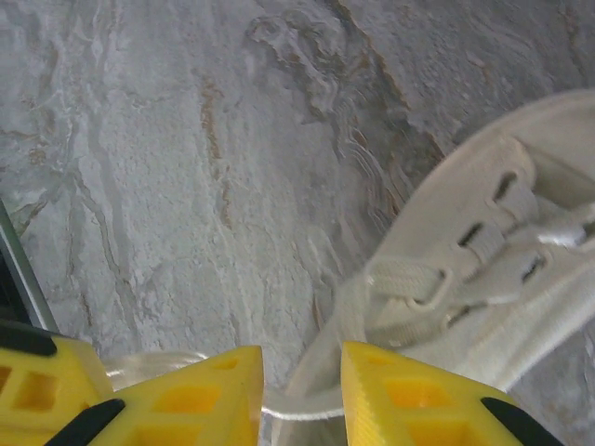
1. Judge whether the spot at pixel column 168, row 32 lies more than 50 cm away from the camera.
No.
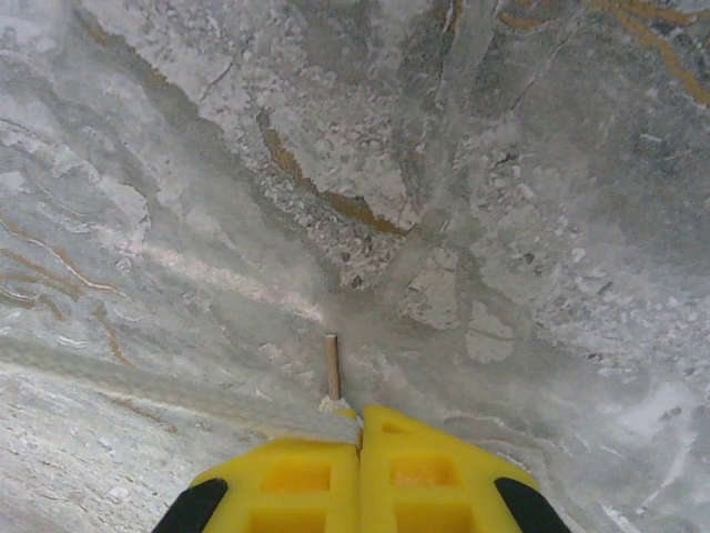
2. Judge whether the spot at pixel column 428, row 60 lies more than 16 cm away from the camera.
No.
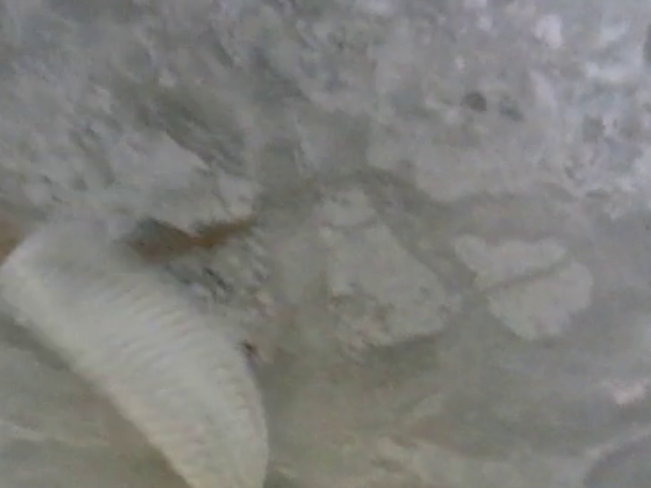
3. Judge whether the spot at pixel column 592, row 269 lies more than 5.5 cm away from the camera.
Yes.
